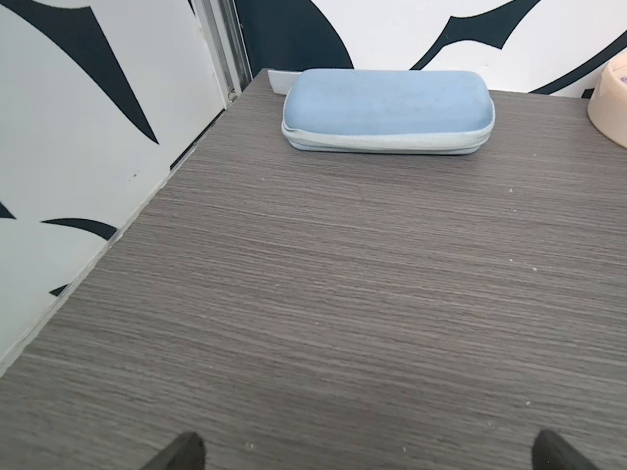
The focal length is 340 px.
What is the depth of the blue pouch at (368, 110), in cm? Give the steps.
True span ≈ 18.2 cm
Edges: (283, 109), (496, 113)
Span in pixels = √((496 - 283)² + (113 - 109)²) = 213 px
Depth = focal length · true span / span in pixels = 340 · 18.2 / 213 = 29.1 cm
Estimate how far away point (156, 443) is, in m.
0.162
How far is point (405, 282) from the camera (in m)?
0.219
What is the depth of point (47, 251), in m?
0.265
